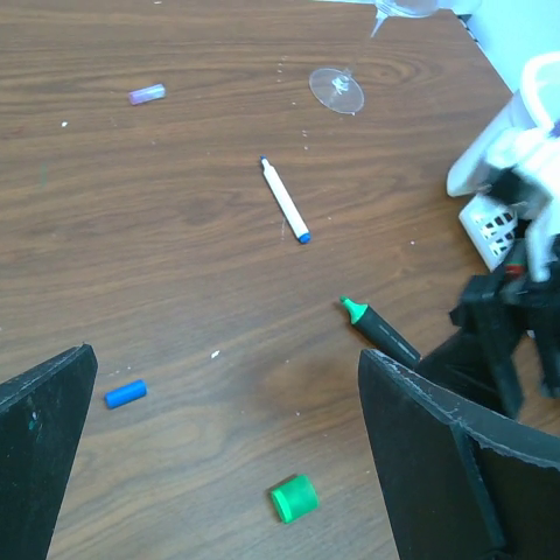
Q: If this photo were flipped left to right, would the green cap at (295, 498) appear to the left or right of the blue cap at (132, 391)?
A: Left.
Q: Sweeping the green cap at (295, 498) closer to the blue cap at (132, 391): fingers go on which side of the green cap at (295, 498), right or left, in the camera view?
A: Right.
